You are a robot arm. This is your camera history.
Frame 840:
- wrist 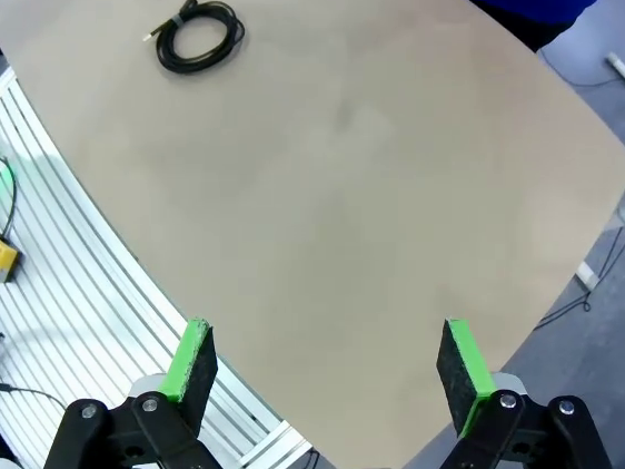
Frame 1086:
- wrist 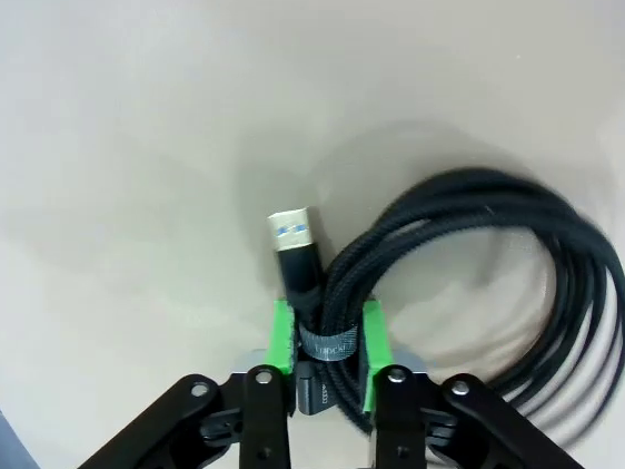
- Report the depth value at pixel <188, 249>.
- about 5.9 inches
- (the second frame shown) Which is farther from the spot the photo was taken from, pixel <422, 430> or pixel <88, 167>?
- pixel <88, 167>
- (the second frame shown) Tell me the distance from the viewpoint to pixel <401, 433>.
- about 3.3 inches
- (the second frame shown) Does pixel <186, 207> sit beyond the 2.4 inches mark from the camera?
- yes
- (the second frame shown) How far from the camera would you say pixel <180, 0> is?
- about 4.7 inches
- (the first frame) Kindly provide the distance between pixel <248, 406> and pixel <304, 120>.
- about 16.9 inches
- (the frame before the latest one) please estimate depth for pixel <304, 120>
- about 19.5 inches
